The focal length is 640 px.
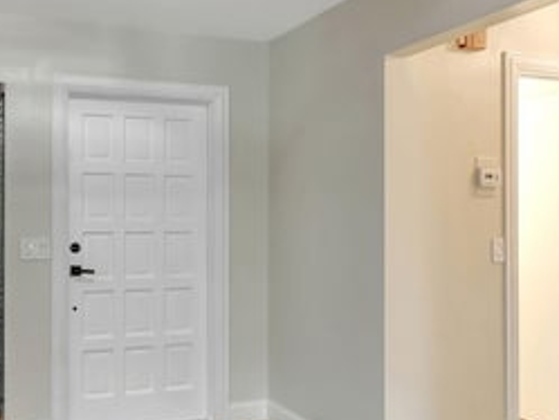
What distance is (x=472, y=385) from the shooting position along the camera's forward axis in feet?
11.3

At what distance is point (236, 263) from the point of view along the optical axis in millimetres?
4130

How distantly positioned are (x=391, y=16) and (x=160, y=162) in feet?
5.36

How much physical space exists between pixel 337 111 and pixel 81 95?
59.2 inches

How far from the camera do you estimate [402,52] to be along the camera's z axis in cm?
314

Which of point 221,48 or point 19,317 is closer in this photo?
point 19,317

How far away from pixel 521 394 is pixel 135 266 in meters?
2.67

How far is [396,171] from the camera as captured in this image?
323cm

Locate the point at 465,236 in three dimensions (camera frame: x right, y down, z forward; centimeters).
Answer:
(91, 13, 341)

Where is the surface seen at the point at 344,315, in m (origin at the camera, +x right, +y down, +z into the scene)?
(0.32, 0.56, 3.49)

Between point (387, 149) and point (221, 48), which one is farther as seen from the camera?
point (221, 48)

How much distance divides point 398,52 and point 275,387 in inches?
87.3

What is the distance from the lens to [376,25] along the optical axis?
3.24 meters

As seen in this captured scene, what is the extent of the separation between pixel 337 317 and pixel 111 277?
4.49 ft

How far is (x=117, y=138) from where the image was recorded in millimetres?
3817

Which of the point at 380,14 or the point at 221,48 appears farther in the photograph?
the point at 221,48

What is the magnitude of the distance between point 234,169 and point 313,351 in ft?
4.05

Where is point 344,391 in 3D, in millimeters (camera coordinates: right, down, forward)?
(320, 964, 3489)

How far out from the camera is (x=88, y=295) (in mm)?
3727

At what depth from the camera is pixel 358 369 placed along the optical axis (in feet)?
11.1

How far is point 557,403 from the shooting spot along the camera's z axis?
4301 mm
